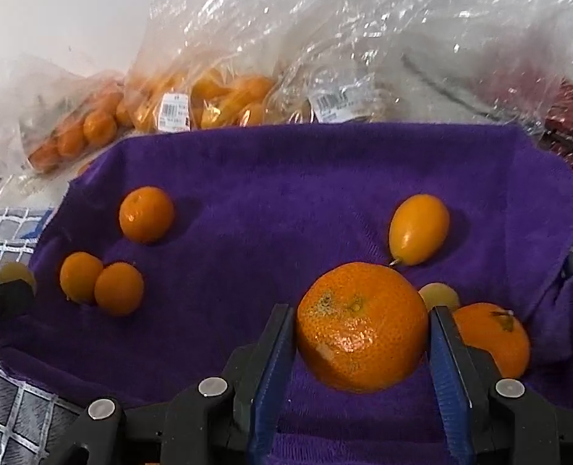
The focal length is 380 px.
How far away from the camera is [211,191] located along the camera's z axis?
288 mm

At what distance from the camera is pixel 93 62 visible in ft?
1.414

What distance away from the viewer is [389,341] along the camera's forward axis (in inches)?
3.90

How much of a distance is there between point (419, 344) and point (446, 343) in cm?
1.2

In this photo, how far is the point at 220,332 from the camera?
0.207 metres

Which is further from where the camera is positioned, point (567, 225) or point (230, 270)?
point (230, 270)

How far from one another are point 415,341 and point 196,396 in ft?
0.203

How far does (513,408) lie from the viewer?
0.062m

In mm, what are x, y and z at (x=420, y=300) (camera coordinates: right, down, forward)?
(40, 21, 109)

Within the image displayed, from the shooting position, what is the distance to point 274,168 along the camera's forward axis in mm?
281

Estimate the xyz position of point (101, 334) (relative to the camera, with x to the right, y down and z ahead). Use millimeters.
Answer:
(-123, 65, 223)

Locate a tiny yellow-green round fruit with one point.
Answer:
(439, 294)

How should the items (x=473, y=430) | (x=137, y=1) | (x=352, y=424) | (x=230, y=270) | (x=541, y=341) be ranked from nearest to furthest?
(x=473, y=430)
(x=541, y=341)
(x=352, y=424)
(x=230, y=270)
(x=137, y=1)

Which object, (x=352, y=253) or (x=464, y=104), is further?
(x=464, y=104)

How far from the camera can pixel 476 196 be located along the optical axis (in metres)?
0.223

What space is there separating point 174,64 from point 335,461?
0.347 meters

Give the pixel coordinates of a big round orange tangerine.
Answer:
(361, 327)

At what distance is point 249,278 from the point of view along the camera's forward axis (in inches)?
8.91

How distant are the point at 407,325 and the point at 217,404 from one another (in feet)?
0.186
